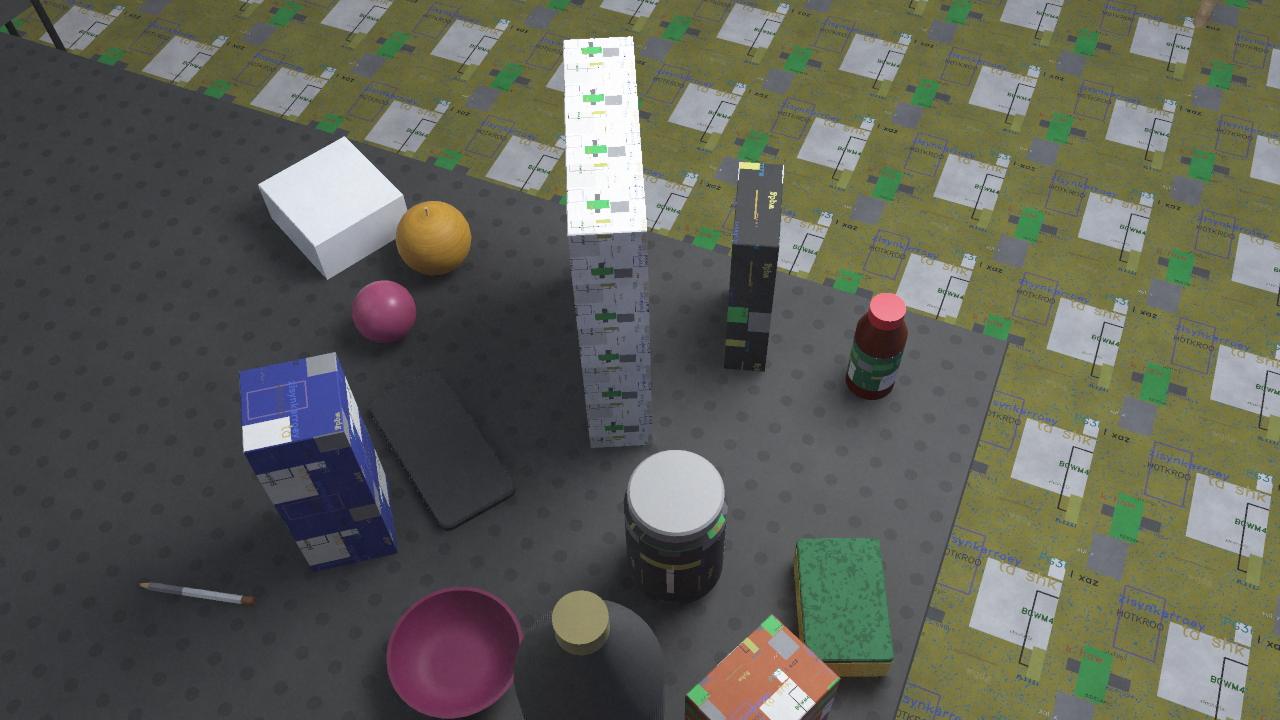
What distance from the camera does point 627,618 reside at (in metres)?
0.678

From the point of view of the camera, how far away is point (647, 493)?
2.853ft

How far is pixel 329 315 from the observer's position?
1129 mm

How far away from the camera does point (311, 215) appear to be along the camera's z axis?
1.134 m

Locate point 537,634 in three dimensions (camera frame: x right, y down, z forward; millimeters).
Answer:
(-59, 157, 670)

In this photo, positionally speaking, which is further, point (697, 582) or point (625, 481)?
point (625, 481)

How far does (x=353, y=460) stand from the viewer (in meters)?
0.854

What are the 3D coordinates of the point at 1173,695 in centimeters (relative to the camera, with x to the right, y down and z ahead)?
(73.9, 46.5, 162.6)

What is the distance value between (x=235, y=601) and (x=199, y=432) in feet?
0.583

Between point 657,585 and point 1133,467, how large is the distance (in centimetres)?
118.3

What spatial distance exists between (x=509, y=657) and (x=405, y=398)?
27.0 cm

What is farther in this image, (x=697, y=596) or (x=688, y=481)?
(x=697, y=596)

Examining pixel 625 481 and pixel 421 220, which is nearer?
pixel 625 481

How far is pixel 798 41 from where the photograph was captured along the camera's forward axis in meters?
2.413

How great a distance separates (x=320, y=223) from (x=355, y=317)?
11.5cm

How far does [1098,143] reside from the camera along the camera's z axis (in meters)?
2.230

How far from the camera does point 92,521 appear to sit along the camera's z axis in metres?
1.008
